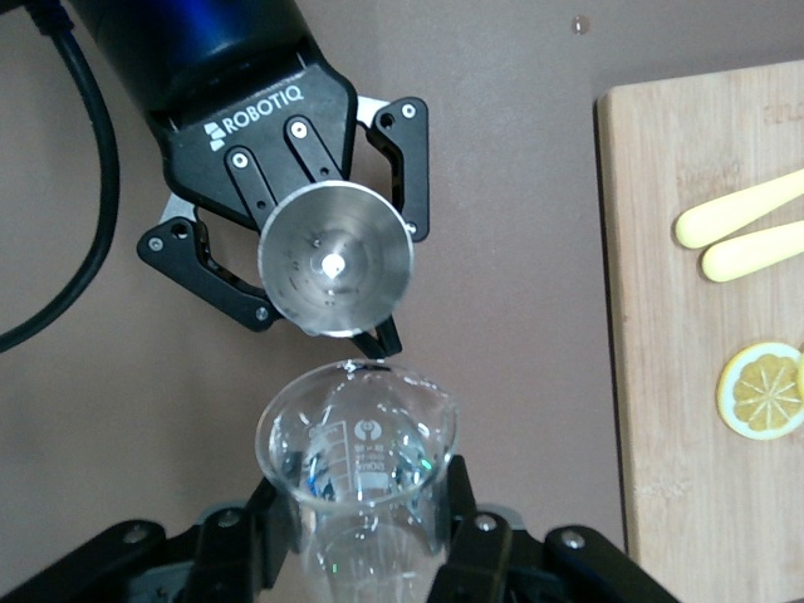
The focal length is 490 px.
Which way should a virtual pan shift the view, right or left, so that the wooden cutting board at (712, 495) drifts toward the edge?

left

Should the camera swing right or left to carry the wooden cutting board at (712, 495) away from the centre of the view?

left

